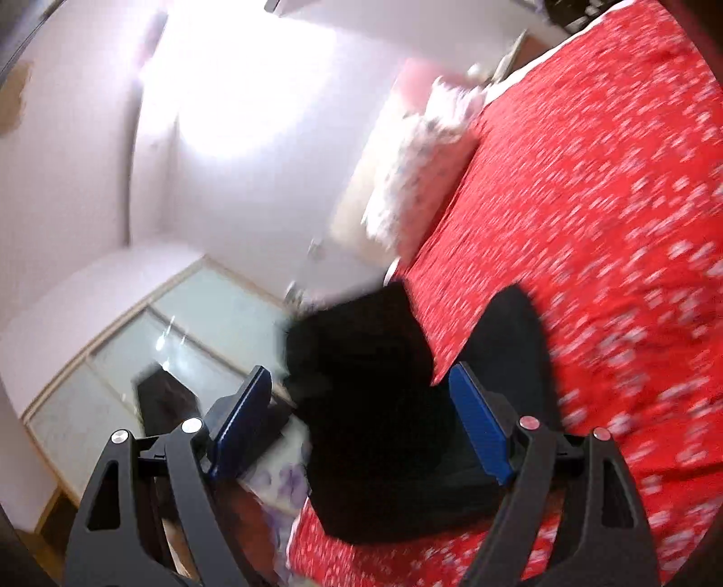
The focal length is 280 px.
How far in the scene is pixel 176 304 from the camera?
6.758ft

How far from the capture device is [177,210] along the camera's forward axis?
2460 mm

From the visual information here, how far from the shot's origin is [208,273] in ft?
8.24

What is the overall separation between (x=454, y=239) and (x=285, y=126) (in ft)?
5.81

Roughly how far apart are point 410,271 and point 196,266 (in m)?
2.28

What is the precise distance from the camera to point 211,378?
173.2cm

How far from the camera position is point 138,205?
210.8 centimetres

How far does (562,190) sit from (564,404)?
26.5cm

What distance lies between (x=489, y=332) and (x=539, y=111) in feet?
1.64

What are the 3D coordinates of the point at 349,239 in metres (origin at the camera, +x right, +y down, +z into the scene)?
(-0.079, -0.396, 2.048)

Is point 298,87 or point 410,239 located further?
point 298,87

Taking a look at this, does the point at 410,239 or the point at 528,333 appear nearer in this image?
the point at 528,333

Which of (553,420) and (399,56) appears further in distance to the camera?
(399,56)

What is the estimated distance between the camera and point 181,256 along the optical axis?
248.6 cm

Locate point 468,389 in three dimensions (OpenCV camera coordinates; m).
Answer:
(0.041, 0.037, 0.095)

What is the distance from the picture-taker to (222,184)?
7.216 feet

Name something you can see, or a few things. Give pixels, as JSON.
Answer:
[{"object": "bed", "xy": [610, 181]}, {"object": "glass-panelled wardrobe", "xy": [149, 343]}, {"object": "pants", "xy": [371, 407]}]

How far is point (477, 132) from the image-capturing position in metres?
1.03
